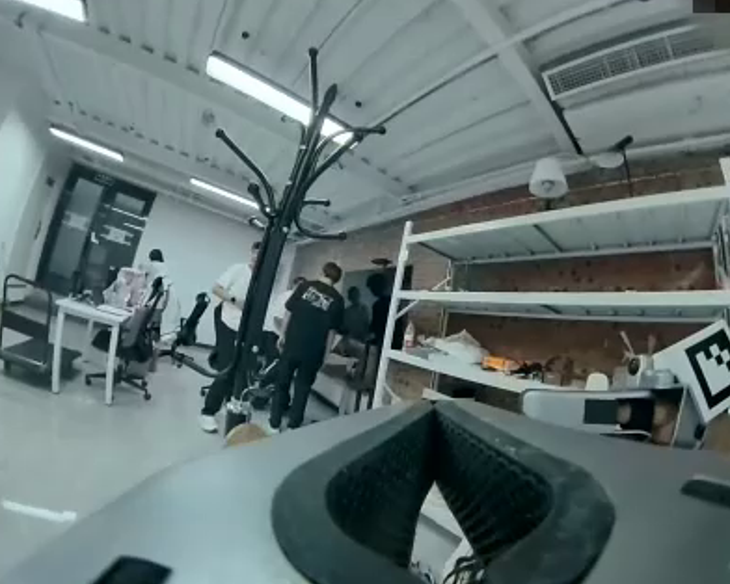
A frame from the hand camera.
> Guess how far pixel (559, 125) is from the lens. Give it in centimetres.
about 139.1cm
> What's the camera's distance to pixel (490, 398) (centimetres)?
about 186.0cm
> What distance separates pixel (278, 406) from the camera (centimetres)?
about 248.8cm
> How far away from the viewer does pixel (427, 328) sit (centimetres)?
about 252.3cm
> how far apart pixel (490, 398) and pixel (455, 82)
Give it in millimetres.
about 2316mm
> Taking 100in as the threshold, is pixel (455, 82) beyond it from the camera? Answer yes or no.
no
